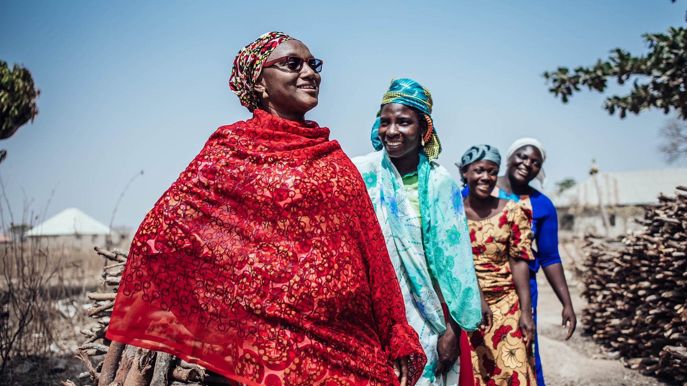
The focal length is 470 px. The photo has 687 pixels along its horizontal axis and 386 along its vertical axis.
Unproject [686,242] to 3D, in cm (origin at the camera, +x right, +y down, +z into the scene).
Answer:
(405, 59, 553)

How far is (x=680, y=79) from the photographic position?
5254 millimetres

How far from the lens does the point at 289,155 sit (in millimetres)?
2076

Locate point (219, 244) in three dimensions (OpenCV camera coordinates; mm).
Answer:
(-529, 218, 1992)

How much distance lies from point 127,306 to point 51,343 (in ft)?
14.5

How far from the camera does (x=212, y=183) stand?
6.69 ft

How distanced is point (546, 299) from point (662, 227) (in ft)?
23.5

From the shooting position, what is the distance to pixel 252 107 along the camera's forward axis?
2.41 meters

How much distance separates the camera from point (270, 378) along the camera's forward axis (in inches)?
72.4

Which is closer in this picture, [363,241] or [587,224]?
[363,241]

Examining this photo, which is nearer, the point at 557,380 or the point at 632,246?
the point at 557,380

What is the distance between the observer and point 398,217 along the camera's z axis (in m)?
3.00

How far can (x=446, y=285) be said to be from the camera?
295 cm

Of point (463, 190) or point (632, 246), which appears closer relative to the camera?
point (463, 190)

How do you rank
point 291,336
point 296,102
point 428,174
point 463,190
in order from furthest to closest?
point 463,190 > point 428,174 > point 296,102 > point 291,336

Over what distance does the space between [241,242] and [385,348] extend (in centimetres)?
86

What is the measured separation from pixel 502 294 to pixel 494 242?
396 millimetres

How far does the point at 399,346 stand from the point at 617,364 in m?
5.79

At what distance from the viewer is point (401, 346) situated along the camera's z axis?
7.08ft

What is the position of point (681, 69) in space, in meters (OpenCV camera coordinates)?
(3.73, -1.37, 5.18)

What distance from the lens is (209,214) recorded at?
202 centimetres

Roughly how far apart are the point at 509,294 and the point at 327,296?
2106 mm

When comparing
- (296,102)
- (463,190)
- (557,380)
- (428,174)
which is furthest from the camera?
(557,380)
